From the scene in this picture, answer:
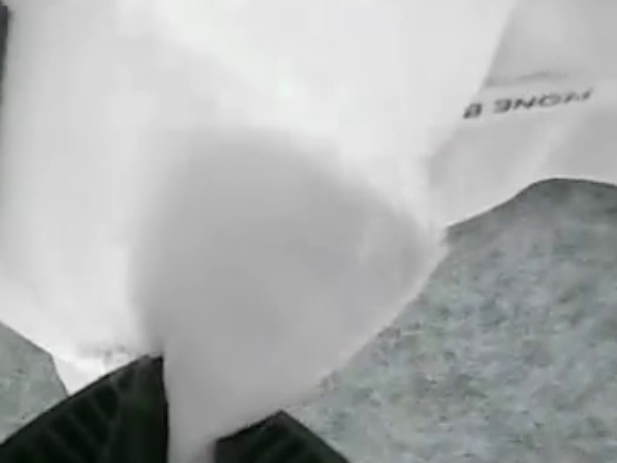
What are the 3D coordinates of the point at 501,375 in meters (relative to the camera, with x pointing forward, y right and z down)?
(0.181, 0.040, 0.030)

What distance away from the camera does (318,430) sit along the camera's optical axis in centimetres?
19.1

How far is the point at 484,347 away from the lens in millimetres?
175

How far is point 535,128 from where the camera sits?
13.3 centimetres

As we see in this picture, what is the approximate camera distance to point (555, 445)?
19.7cm

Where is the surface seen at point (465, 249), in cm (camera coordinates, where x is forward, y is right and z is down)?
(15.8, 2.9, 0.3)

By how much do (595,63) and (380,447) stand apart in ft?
0.34

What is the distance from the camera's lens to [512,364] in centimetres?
17.9

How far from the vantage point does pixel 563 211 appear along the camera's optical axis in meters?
0.15

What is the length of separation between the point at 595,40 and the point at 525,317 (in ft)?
0.21

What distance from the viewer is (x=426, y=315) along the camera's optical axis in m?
0.17

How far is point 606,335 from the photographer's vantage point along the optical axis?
0.17 meters

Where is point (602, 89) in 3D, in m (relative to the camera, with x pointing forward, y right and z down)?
(0.128, 0.043, -0.021)

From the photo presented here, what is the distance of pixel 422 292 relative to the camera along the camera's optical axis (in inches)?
6.49

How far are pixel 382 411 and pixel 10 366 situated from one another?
8.1 cm
